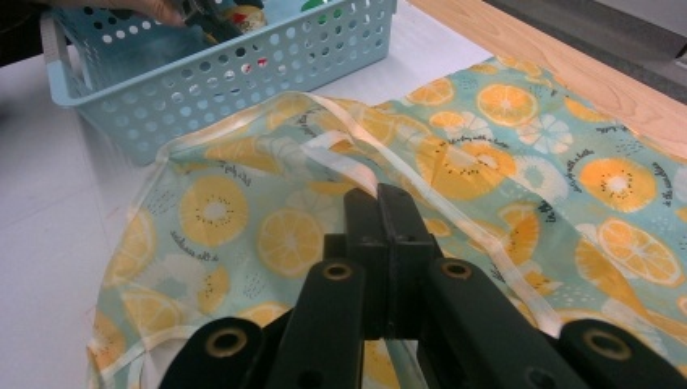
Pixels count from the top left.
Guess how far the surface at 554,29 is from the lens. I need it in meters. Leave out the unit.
1.42
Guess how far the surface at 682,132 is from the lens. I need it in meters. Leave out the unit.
0.31
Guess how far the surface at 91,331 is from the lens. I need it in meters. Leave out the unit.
0.23
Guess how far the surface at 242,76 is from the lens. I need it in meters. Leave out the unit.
0.29
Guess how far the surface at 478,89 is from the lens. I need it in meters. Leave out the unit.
0.32
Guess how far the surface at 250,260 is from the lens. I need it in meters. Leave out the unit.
0.24
